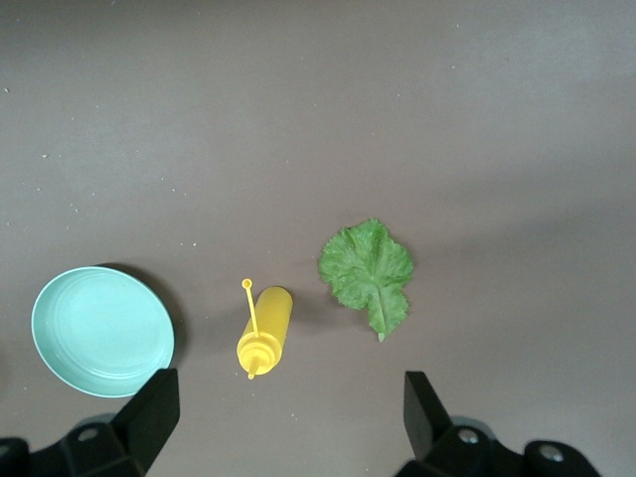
Query: If the gripper moved left, as seen from its wrist camera, would that carry it toward the lettuce leaf?
[A] no
[B] yes
Result: A
Query: Reading across the image the way English is read, which one comes earlier, the lettuce leaf or the yellow squeeze bottle near (259, 348)?
[A] the lettuce leaf
[B] the yellow squeeze bottle
Result: B
